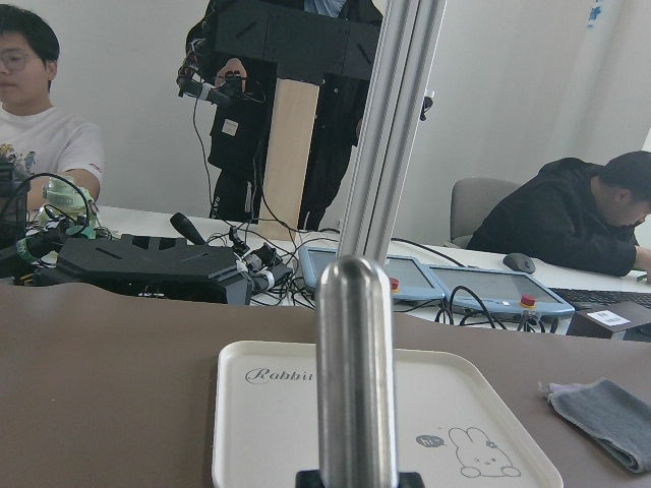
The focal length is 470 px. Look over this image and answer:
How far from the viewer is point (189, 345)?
53.1 centimetres

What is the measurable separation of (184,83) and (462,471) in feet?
3.604

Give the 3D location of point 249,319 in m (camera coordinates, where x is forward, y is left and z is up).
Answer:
(0.607, 0.098, -0.094)

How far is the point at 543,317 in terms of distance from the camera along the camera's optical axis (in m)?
1.008

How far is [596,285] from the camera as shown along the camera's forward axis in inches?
52.84

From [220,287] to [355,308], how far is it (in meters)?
0.576

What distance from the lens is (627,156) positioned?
1576 mm

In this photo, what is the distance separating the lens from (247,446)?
1.323 ft

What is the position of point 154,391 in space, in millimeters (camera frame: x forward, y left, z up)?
(449, 163, -138)

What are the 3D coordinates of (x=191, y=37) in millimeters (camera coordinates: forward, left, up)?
(1204, 342, 534)

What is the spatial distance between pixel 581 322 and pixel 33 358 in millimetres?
919

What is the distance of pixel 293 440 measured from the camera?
419 mm

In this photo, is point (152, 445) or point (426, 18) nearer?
point (152, 445)

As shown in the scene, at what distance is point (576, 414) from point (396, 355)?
20.6cm

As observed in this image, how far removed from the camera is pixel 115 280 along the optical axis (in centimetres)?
62.9

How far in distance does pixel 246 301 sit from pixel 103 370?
29.1 centimetres

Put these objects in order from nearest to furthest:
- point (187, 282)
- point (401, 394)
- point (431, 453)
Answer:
point (431, 453)
point (401, 394)
point (187, 282)

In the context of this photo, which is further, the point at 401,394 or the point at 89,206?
the point at 89,206

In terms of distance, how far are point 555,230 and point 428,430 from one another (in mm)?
1220

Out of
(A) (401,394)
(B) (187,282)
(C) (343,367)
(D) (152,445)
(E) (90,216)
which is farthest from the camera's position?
(E) (90,216)

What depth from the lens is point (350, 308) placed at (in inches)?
4.46

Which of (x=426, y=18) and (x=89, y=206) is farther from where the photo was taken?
(x=89, y=206)

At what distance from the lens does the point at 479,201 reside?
200.7 cm
